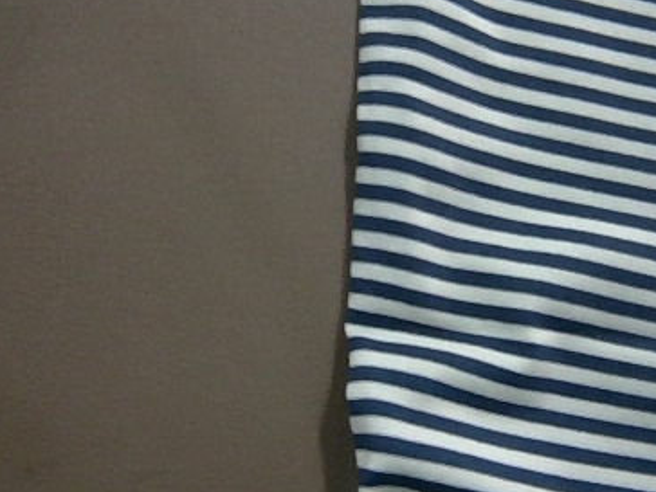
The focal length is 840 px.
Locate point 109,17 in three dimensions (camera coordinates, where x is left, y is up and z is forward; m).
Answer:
(0.045, 0.047, 0.172)

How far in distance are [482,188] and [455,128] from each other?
0.014m

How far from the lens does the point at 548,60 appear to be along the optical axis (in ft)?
0.613

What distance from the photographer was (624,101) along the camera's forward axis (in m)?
0.188

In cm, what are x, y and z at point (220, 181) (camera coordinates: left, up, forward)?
(2.2, 1.3, 17.2)

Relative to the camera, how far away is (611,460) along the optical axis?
0.582 feet

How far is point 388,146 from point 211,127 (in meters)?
0.037

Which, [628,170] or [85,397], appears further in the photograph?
[628,170]

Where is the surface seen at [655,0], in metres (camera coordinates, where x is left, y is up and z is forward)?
(-0.077, 0.058, 0.192)

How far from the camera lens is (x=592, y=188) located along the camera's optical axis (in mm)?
185

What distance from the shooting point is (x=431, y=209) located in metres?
0.177

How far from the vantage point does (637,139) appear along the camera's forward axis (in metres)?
0.187

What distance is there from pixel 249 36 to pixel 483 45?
52 millimetres

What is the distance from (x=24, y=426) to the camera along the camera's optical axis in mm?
164

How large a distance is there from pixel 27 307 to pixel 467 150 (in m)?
0.096

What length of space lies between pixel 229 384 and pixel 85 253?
0.039m

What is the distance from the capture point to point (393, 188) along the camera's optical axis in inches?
6.90

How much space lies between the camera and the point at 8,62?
0.169 m

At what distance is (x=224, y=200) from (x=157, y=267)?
19 millimetres
